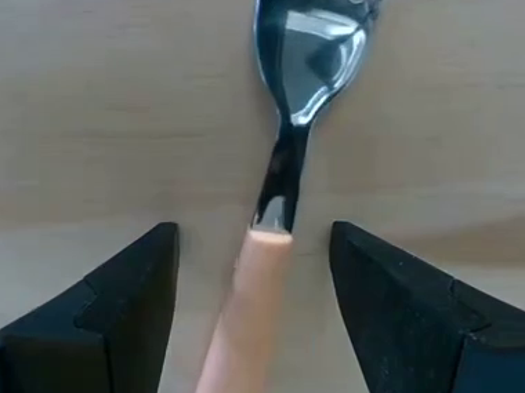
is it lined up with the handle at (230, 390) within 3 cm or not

no

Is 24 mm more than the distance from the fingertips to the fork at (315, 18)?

no

